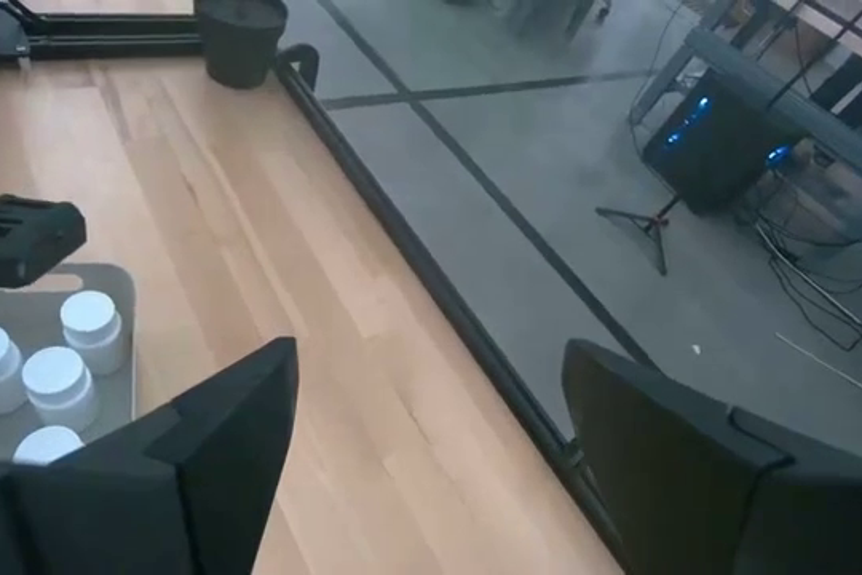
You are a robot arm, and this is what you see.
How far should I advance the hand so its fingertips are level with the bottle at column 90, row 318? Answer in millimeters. Around 259mm forward.
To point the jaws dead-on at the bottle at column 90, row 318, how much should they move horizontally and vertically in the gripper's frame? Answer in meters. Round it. You'd move 0.23m left and 0.10m down.
